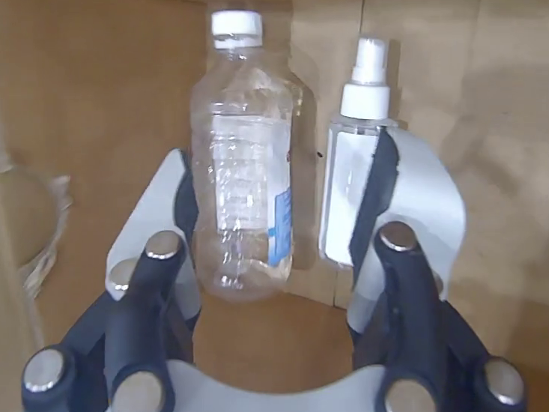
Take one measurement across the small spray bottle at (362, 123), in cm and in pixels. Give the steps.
Real size ≈ 13.3 cm
Opposite edges: (321, 254), (387, 48)
Size in pixels = √((387 - 321)² + (254 - 48)²) = 216 px
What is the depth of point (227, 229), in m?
0.223
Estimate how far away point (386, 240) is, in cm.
8.5
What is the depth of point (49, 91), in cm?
16.4
